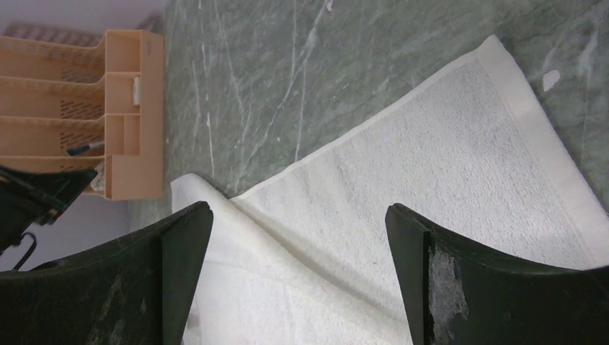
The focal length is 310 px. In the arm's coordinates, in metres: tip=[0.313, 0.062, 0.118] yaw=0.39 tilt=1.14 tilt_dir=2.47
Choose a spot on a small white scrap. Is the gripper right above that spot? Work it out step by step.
Small white scrap: pixel (552, 75)
Going straight down, the gripper lands at: (415, 202)
Offset right in the image ≈ 0.083 m
Offset up in the image ≈ 0.071 m
Image right, in the arm's axes = (cos(yaw), sin(yaw)) = (cos(0.39), sin(0.39)) = (0.925, 0.380)
Image up, in the arm's axes = (-sin(yaw), cos(yaw)) = (-0.380, 0.925)
Move = offset right × image right + offset up × image up = 0.083 × (0.925, 0.380) + 0.071 × (-0.380, 0.925) = (0.050, 0.097) m
Goal = tip + move = (0.313, 0.062) + (0.050, 0.097) = (0.363, 0.159) m
Distance to move = √(0.050² + 0.097²) = 0.109 m
Lined up (within 0.02 m)? 0.109 ≥ 0.02, so no
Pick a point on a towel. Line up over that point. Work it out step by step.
Towel: pixel (459, 154)
Going straight down, the gripper lands at: (415, 202)
Offset right in the image ≈ 0.034 m
Offset up in the image ≈ 0.032 m
Image right, in the arm's axes = (cos(yaw), sin(yaw)) = (cos(0.39), sin(0.39)) = (0.925, 0.380)
Image up, in the arm's axes = (-sin(yaw), cos(yaw)) = (-0.380, 0.925)
Move = offset right × image right + offset up × image up = 0.034 × (0.925, 0.380) + 0.032 × (-0.380, 0.925) = (0.019, 0.043) m
Goal = tip + move = (0.313, 0.062) + (0.019, 0.043) = (0.332, 0.105) m
Distance to move = √(0.019² + 0.043²) = 0.047 m
Lined up to begin with (within 0.02 m)? 0.047 ≥ 0.02, so no
